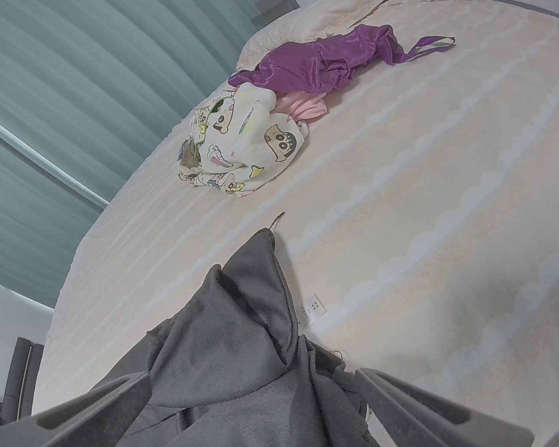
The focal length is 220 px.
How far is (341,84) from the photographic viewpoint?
0.331m

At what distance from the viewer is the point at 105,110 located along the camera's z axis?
1.125m

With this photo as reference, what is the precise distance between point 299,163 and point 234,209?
10.6 centimetres

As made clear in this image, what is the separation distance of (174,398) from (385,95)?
439 mm

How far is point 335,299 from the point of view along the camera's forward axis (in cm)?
16.3

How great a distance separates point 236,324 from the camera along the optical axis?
0.570 ft

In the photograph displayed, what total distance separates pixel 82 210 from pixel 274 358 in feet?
6.409

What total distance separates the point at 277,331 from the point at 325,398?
0.068 meters

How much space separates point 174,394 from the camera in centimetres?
15.4

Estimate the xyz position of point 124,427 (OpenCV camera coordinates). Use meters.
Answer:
(-0.054, 0.072, 0.047)

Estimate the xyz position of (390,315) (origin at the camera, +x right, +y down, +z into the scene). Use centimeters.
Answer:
(7.6, 5.8, 13.6)

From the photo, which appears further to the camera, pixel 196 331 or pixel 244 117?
pixel 244 117

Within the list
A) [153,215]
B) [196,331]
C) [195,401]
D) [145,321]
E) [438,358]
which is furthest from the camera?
[153,215]

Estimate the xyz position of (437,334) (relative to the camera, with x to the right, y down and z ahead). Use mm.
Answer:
(100, 63, 113)

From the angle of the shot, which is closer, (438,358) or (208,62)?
(438,358)

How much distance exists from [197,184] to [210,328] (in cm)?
30.9

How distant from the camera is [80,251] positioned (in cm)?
102.2

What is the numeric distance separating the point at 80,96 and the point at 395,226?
175.6 centimetres

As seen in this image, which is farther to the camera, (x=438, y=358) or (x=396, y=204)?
(x=396, y=204)

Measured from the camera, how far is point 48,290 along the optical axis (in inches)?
57.65

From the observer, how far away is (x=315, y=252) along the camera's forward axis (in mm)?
198

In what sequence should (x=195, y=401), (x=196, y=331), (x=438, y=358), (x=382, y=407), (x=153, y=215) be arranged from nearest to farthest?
(x=382, y=407), (x=438, y=358), (x=195, y=401), (x=196, y=331), (x=153, y=215)

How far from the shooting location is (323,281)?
177mm
